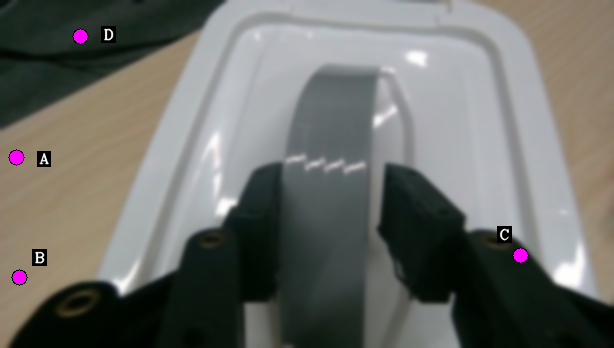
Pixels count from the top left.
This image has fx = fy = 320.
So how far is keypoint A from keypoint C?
39.3 cm.

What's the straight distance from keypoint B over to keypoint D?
143.6 cm.

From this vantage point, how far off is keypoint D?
130.1 cm.

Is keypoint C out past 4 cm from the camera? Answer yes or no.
Yes.

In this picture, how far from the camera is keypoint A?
29.4 cm.

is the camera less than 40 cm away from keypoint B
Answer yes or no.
Yes.

